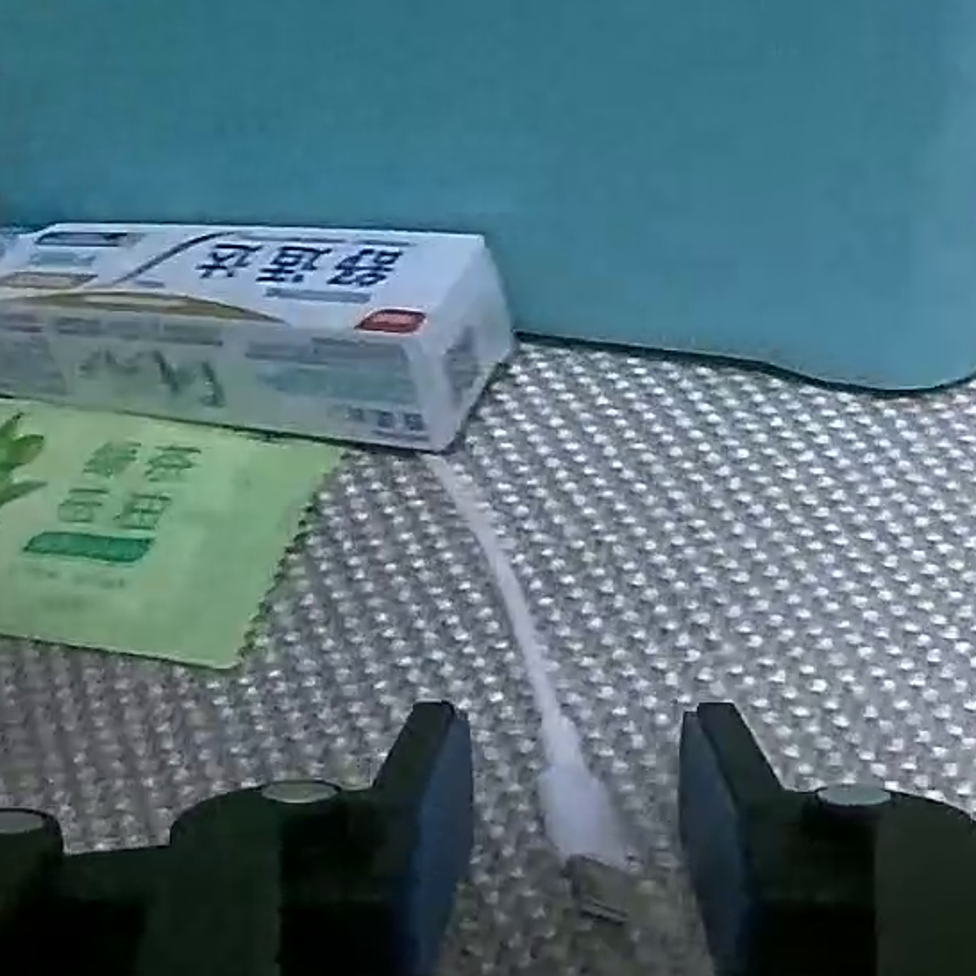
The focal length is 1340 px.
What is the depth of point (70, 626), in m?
0.208
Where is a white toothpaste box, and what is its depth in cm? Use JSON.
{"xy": [356, 335], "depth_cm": 21.1}
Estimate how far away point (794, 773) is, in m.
0.172
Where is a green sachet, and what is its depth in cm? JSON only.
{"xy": [29, 521], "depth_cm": 22.8}
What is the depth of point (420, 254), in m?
0.223
